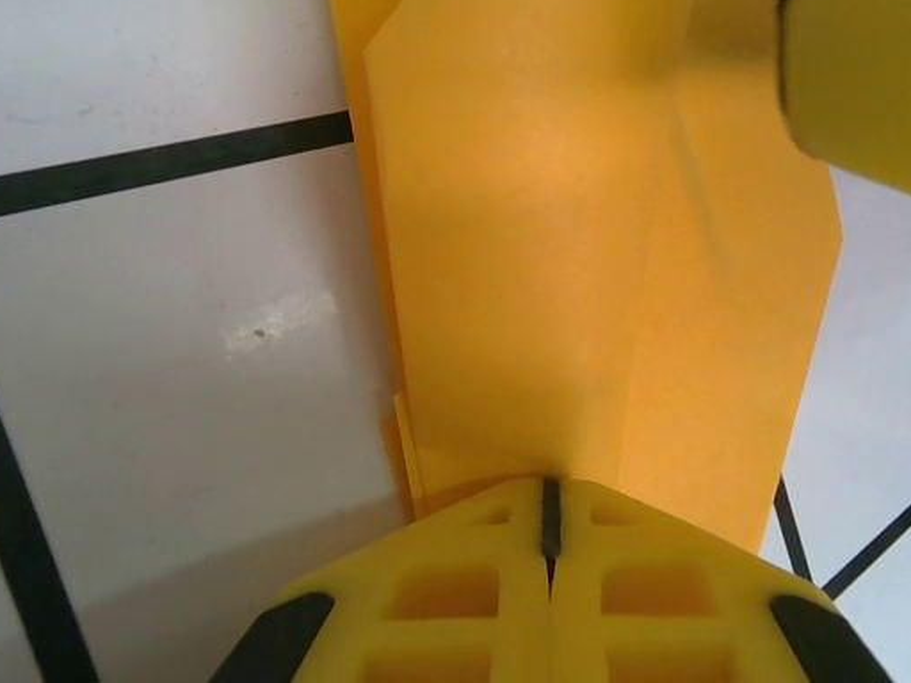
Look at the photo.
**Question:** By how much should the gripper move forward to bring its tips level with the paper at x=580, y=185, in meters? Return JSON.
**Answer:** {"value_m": 0.012}

